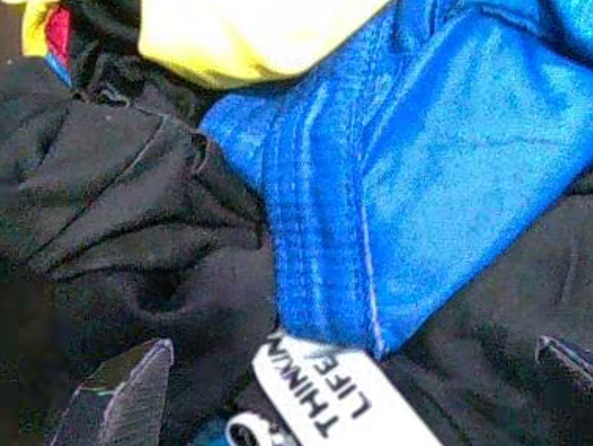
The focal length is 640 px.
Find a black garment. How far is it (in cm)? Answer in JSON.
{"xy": [98, 189], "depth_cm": 17.8}
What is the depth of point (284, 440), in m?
0.19
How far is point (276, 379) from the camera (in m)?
0.20
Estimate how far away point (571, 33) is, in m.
0.20
